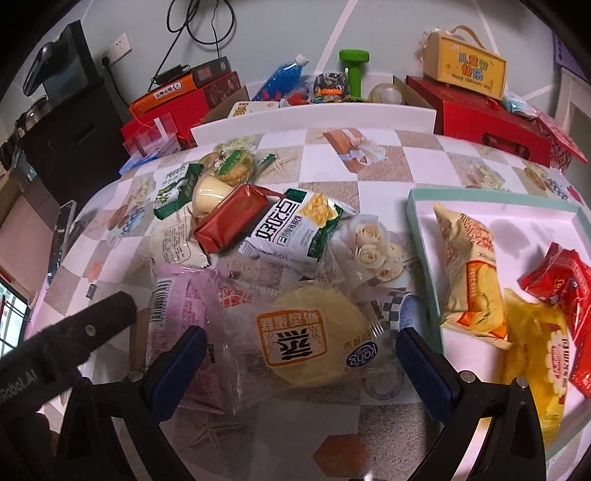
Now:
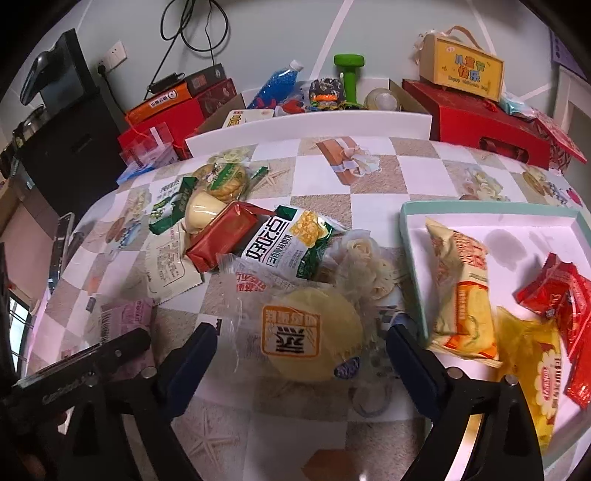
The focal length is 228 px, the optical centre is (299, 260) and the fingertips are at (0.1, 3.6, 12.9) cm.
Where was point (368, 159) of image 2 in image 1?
[374, 149]
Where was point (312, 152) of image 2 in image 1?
[319, 141]
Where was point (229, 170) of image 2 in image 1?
[237, 156]
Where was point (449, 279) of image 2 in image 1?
[458, 260]
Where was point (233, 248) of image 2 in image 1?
[242, 229]
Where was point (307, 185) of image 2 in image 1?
[314, 172]
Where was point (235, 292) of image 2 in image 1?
[244, 272]
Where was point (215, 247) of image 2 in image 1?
[223, 228]
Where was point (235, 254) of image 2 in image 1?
[245, 234]
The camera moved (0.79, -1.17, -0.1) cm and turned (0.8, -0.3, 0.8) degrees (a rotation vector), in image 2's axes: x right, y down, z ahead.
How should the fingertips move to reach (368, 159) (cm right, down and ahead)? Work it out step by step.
Same point in image 1: (374, 149)
Lens distortion: too large to triangulate
Depth by eye ≈ 23.6 cm
Right of the camera ≈ 8.0 cm
Down from the camera ≈ -11.7 cm
From the fingertips = (right, down, depth) - fingertips = (8.0, -11.7, 23.6) - (0.1, 3.6, 12.9) = (7.9, -15.3, 10.7) cm
Between the fingers? no
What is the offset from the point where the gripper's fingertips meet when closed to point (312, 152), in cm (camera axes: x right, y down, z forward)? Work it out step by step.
Same point in image 1: (319, 141)
Lens distortion: too large to triangulate
Depth by eye ≈ 25.5 cm
Right of the camera ≈ 1.6 cm
Down from the camera ≈ -13.2 cm
From the fingertips = (right, down, depth) - fingertips = (1.6, -13.2, 25.5) - (0.1, 3.6, 12.9) = (1.5, -16.8, 12.6) cm
Between the fingers? no
